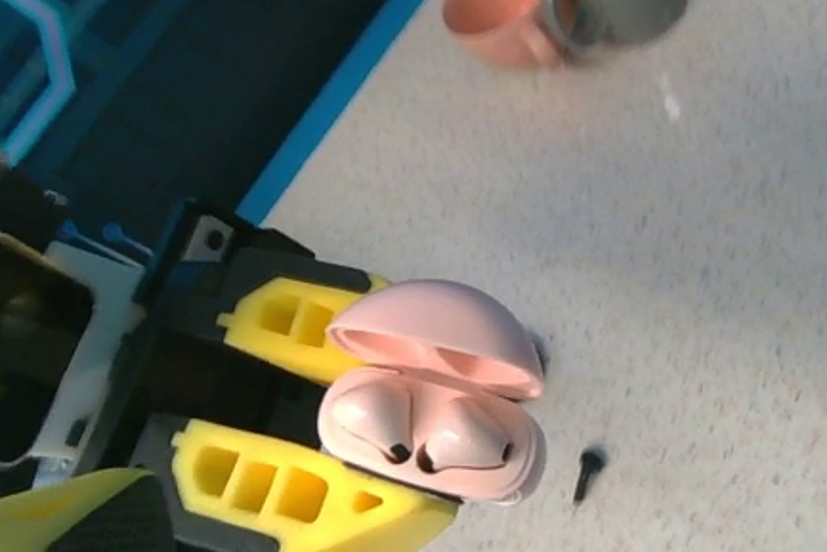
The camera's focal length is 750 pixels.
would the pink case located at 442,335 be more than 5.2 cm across no
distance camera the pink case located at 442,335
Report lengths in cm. Depth: 14.6 cm.
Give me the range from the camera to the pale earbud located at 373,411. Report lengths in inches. Looks like 5.9 in.
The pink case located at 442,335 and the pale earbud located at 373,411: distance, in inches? My estimate is 0.8 in.
